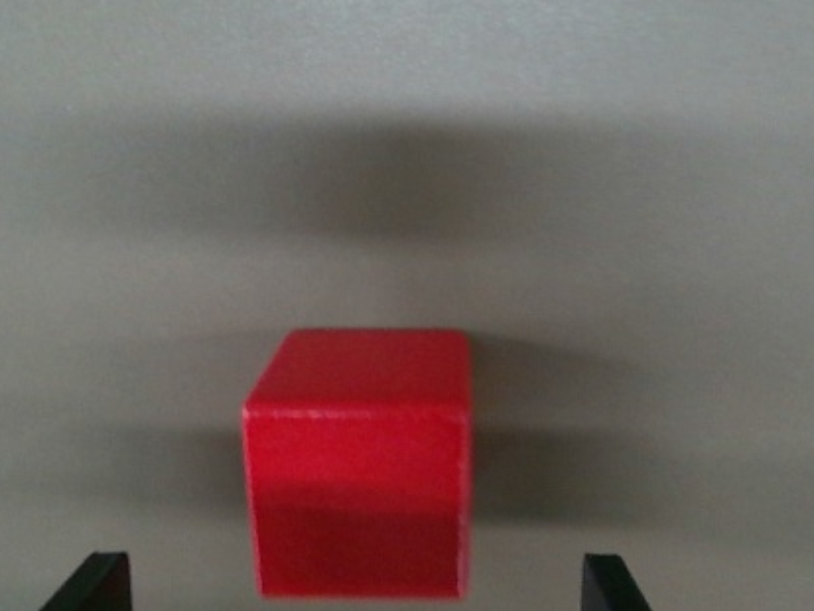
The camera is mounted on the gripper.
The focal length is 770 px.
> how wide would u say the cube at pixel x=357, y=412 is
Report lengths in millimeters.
48 mm or so.
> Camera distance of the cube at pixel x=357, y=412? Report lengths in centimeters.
It's roughly 16.1 cm from the lens.
